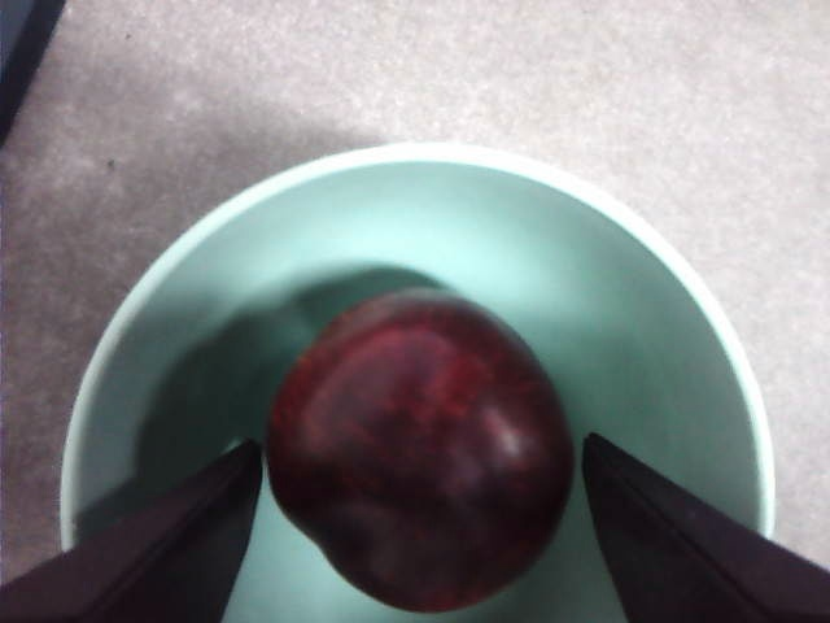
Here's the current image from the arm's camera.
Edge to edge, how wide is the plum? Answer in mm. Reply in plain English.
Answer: It's about 57 millimetres across.
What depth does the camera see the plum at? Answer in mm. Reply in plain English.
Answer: The plum sits about 97 millimetres away.
